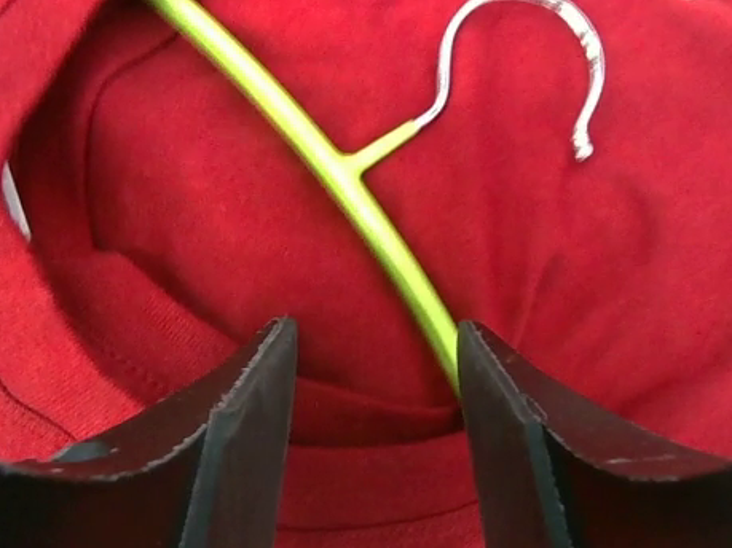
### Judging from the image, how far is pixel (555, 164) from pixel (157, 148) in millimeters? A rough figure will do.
106

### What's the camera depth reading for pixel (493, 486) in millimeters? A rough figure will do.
107

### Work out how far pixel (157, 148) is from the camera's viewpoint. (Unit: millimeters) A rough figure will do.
154

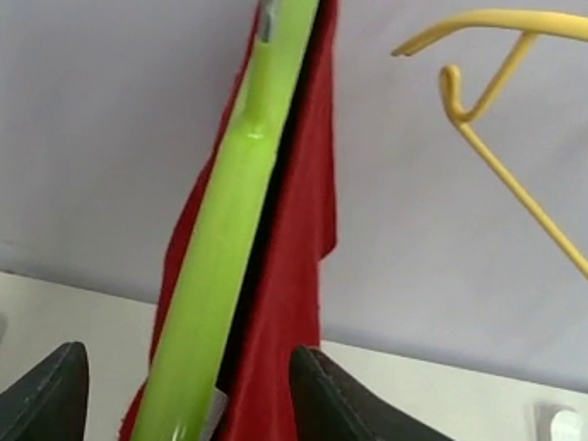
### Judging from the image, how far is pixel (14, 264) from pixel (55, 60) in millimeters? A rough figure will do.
265

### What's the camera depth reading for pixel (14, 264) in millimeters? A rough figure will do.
617

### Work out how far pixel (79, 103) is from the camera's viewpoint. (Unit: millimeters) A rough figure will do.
456

